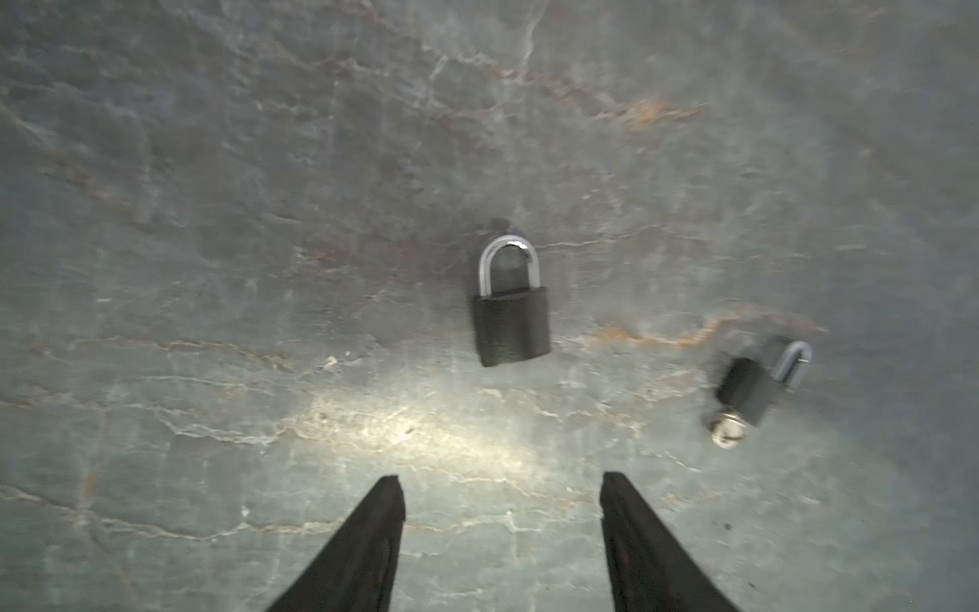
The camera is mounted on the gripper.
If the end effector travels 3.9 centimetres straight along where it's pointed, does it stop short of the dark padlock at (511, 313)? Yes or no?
Yes
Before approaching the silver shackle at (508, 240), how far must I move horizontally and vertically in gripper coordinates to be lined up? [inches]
Right by 0.3 inches and up by 1.7 inches
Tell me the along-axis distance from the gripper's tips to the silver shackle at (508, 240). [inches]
Around 3.3 inches
